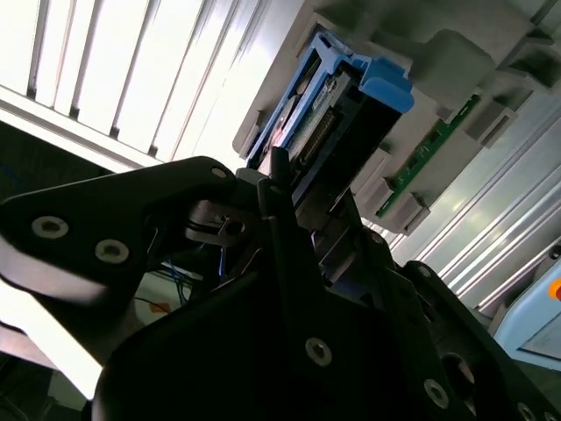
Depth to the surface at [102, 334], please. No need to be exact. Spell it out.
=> sixty-six millimetres
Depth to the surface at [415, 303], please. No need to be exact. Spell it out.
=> ninety-three millimetres
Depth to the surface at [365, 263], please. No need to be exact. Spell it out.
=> one hundred twelve millimetres
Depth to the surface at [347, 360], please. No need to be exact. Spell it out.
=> seventy-four millimetres
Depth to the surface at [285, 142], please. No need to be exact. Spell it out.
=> one hundred seventy-seven millimetres
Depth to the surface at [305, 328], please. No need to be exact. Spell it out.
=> seventy millimetres
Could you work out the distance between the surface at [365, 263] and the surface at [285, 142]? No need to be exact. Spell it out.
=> eighty-six millimetres
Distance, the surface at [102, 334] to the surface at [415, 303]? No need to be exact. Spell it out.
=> seventy-six millimetres
